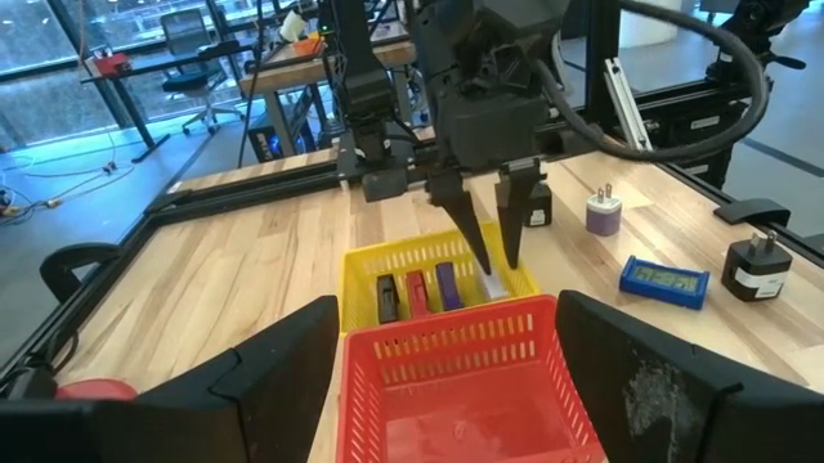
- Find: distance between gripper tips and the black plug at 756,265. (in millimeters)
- 323 millimeters
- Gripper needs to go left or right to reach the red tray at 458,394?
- Right
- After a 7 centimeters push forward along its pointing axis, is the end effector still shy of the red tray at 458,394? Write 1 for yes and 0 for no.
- 1
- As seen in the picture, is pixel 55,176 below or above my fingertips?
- Above
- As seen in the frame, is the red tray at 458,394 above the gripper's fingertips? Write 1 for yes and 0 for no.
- 0
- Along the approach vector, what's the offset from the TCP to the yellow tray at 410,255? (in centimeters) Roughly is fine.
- 27 centimeters
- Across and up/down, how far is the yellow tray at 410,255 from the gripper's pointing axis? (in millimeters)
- Left 16 millimeters and down 98 millimeters
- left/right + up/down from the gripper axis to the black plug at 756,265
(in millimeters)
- Right 249 millimeters and down 73 millimeters
